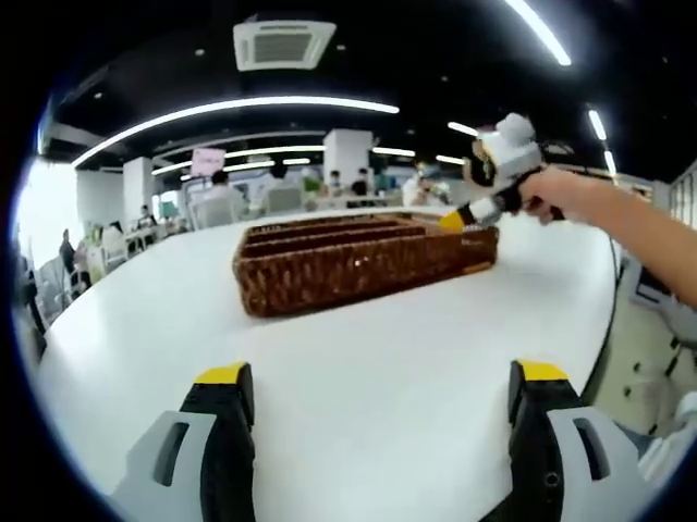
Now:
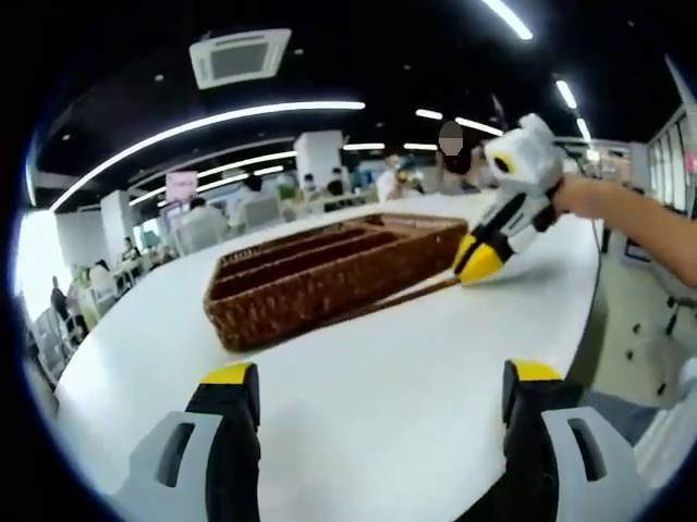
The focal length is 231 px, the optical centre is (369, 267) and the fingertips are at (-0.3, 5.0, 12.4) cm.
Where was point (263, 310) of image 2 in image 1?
[297, 277]
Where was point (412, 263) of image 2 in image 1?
[448, 258]
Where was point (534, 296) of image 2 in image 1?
[549, 304]
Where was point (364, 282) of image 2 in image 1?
[401, 268]
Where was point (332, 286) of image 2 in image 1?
[370, 266]
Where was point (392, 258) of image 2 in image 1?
[431, 248]
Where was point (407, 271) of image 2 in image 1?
[443, 265]
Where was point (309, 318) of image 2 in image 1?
[342, 293]
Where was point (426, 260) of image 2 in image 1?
[460, 258]
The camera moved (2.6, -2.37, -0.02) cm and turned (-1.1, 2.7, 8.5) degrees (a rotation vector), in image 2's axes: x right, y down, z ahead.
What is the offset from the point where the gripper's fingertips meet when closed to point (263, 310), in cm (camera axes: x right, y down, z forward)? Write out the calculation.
Same point in image 1: (297, 277)
Lens distortion: too large to triangulate
Depth ≈ 18.5 cm
Right of the camera ≈ -9.3 cm
Down from the camera ≈ 3.8 cm
Offset = (right, down, depth) - fingertips = (-9.3, 3.8, 18.5) - (-0.3, 5.0, 12.4) = (-9.0, -1.2, 6.1) cm
Is that point where the fingertips would close? no
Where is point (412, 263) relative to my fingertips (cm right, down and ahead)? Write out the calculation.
Same point in image 1: (448, 258)
Lens distortion: too large to triangulate
Depth ≈ 26.6 cm
Right of the camera = (x - centre x) · depth / focal length = (412 - 369) · 26.6 / 231 = 5.0 cm
Down from the camera = (y - centre y) · depth / focal length = (263 - 267) · 26.6 / 231 = -0.5 cm
Offset = (right, down, depth) - fingertips = (5.0, -0.5, 26.6) - (-0.3, 5.0, 12.4) = (5.3, -5.5, 14.2) cm
Is that point where the fingertips would close? no
